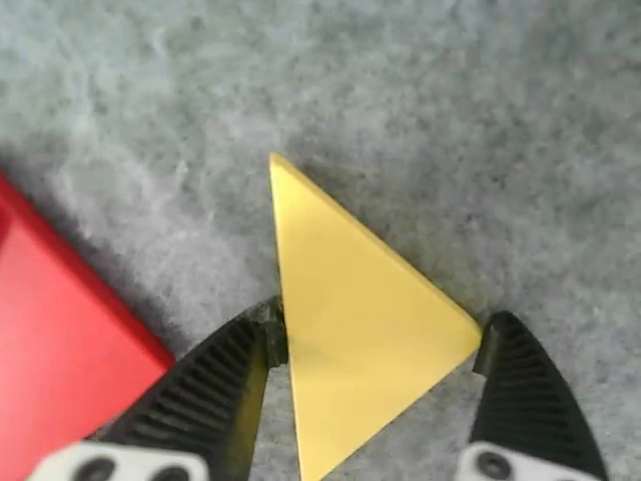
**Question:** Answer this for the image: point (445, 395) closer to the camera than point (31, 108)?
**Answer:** no

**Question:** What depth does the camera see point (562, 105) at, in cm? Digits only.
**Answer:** 9.3

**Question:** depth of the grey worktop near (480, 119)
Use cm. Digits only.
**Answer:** 9.5

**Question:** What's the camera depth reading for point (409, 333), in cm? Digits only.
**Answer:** 10.8

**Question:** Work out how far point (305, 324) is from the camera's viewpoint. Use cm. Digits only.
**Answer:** 10.9

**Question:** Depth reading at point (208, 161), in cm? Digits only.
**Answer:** 9.9

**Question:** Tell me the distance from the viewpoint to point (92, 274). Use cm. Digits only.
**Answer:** 11.2

